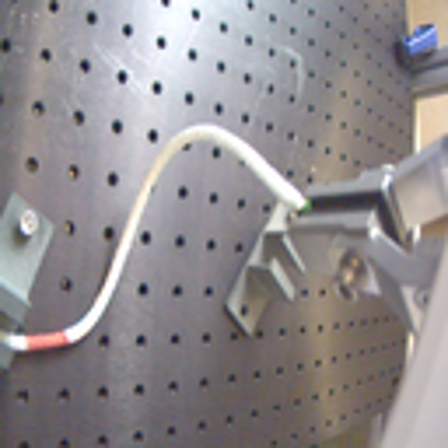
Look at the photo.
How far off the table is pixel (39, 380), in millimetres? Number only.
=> 0
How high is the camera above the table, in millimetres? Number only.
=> 217
